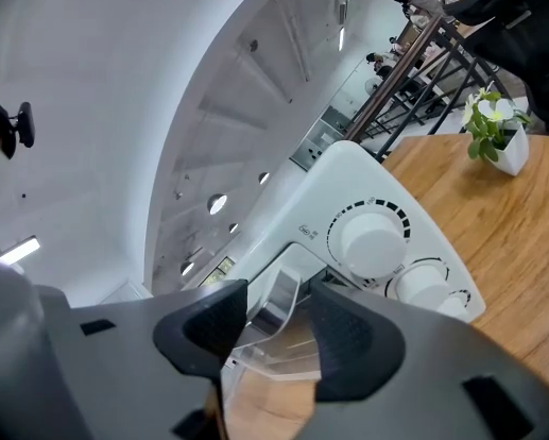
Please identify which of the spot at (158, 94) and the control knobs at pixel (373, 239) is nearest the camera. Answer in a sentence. In this photo, of the spot at (158, 94) and the control knobs at pixel (373, 239), the one closer to the camera is the control knobs at pixel (373, 239).
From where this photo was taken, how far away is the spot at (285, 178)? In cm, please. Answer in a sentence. The distance between the lens and the spot at (285, 178) is 606.3 cm.
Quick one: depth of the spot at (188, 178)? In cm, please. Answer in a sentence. The range from the camera to the spot at (188, 178) is 355.2 cm.
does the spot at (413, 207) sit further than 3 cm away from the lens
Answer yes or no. Yes
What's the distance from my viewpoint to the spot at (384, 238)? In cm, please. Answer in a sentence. The spot at (384, 238) appears at a camera distance of 7.9 cm.
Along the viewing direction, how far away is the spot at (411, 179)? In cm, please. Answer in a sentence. The camera is separated from the spot at (411, 179) by 40.6 cm.
